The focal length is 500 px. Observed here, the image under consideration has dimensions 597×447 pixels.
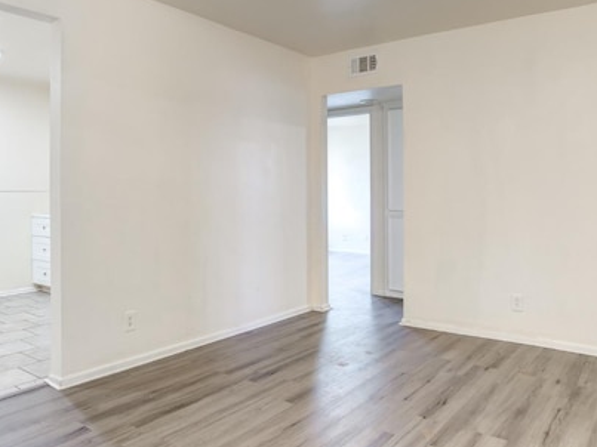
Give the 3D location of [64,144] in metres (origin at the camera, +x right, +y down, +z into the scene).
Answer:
(-1.39, -0.47, 2.85)

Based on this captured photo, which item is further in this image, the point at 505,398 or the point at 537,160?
the point at 537,160

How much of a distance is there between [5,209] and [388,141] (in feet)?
14.4

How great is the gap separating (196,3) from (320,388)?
2661mm

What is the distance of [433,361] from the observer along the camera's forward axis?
3.48 metres

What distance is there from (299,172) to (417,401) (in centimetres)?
249

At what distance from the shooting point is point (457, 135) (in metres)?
4.10

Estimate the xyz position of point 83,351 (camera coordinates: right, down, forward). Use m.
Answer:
(-1.31, 0.77, 3.01)

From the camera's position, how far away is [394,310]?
4972mm

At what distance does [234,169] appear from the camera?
403 centimetres

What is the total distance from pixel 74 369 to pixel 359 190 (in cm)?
781

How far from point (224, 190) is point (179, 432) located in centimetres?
199

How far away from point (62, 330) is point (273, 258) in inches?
77.5

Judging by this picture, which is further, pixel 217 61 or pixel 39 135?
pixel 39 135

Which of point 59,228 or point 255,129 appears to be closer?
point 59,228

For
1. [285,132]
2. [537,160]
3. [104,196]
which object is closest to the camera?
[104,196]

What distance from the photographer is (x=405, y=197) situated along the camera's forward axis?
4.39 metres

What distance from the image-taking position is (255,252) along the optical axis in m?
4.27

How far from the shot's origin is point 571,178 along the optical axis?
12.0 ft

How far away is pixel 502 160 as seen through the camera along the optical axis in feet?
12.9

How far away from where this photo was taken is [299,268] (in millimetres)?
4791

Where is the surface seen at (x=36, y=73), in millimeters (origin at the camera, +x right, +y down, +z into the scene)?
(-2832, -1624, 5126)

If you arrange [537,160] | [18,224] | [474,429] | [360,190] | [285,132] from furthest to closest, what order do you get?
[360,190], [18,224], [285,132], [537,160], [474,429]
